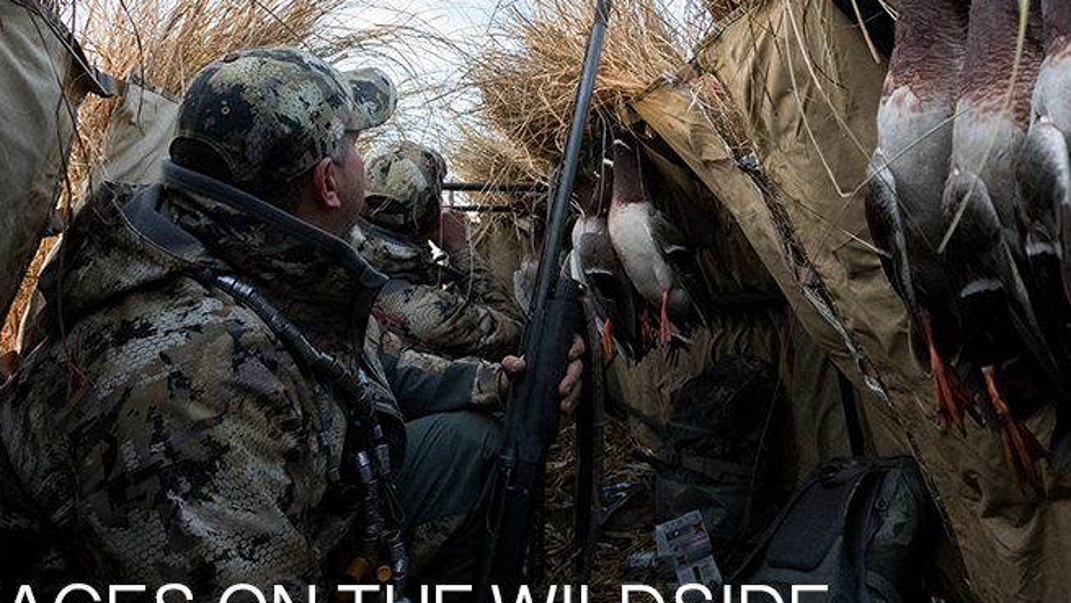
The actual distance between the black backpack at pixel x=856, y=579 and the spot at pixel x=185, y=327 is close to 108.7 cm.
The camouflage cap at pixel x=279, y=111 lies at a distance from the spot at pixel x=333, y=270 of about 17.4 cm.
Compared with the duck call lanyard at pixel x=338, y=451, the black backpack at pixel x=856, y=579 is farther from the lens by 53.2 cm.
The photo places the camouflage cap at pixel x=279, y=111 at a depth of 105.6 cm.
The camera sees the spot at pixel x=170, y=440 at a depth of 85.6 cm.
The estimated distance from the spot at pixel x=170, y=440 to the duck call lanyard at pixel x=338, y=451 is 19.6 cm.
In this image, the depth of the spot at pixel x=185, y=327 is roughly 92.5 cm.
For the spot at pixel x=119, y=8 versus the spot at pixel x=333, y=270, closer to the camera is the spot at pixel x=333, y=270.
